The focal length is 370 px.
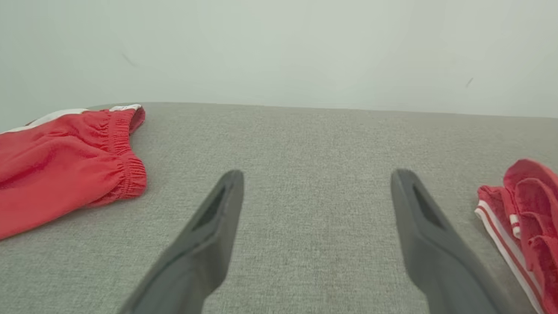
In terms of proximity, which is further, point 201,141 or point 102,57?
point 102,57

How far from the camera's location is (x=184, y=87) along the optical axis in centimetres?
64.8

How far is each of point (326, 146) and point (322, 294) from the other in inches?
6.90

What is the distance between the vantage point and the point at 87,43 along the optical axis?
0.63m

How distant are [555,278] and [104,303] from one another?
25.9cm

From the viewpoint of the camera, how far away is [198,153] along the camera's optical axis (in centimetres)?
36.1

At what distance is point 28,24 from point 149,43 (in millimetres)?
202

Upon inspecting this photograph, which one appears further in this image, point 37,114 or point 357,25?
point 37,114

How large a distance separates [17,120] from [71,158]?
51.7 centimetres

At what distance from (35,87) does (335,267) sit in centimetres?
67.2

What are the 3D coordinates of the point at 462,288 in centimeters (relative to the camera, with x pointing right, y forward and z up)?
(3.7, 6.8, -2.6)

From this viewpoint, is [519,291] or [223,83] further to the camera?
[223,83]

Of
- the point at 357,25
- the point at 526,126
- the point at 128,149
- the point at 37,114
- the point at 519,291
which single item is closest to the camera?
the point at 519,291

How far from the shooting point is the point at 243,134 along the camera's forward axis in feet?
1.30

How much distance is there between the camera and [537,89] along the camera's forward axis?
0.59 m

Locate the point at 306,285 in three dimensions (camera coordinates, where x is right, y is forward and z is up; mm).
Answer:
(17, 221, -80)

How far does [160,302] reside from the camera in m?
0.07

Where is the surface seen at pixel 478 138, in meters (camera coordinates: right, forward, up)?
(0.216, 0.375, 0.020)

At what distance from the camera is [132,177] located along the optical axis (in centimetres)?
29.5

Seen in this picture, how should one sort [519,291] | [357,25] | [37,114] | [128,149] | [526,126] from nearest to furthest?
[519,291] < [128,149] < [526,126] < [357,25] < [37,114]

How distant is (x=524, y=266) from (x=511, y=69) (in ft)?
1.58

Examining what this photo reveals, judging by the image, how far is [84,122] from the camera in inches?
13.98

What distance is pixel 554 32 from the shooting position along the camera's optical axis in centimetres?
54.4
